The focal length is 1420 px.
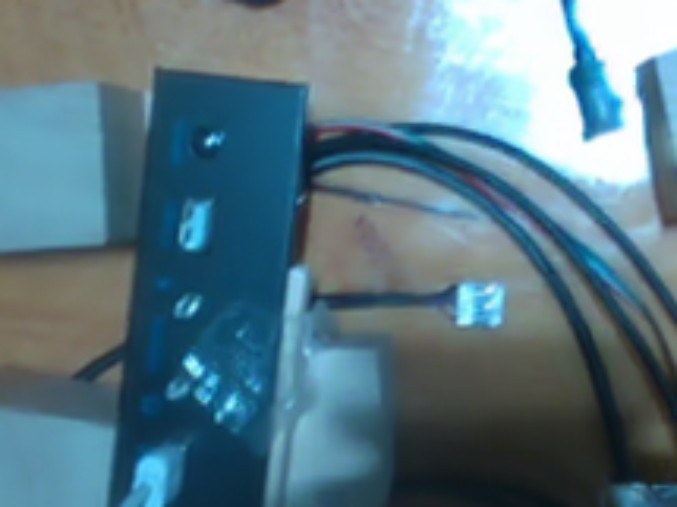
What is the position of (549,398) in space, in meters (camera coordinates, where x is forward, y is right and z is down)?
(0.455, 0.068, 0.046)

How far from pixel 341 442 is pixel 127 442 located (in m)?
0.063

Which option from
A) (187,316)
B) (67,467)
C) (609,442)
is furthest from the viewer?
(609,442)

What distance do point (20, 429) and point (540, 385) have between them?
0.160m

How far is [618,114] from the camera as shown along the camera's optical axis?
0.443 metres

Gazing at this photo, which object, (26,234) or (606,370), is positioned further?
(606,370)

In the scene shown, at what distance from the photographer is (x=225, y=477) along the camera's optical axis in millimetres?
381

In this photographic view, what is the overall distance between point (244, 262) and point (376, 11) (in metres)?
0.115

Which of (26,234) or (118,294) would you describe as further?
(118,294)

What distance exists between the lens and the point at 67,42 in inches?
18.34

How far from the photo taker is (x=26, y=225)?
1.373ft

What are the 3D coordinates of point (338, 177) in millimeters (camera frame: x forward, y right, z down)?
(459, 0, -24)

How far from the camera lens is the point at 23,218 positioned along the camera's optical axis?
1.373 ft

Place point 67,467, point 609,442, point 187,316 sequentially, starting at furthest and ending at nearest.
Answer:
point 609,442, point 67,467, point 187,316

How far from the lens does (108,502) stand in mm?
387

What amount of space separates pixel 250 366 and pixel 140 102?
0.376 feet

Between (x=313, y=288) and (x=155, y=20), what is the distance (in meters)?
0.101

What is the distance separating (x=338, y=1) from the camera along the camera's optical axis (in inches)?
17.94

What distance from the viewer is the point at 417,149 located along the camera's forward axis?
1.478 feet

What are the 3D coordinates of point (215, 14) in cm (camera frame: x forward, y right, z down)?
(46.0, -4.0, -7.8)

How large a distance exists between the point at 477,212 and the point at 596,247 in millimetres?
40

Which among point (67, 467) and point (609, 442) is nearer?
point (67, 467)

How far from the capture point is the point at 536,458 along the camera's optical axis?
0.456 m
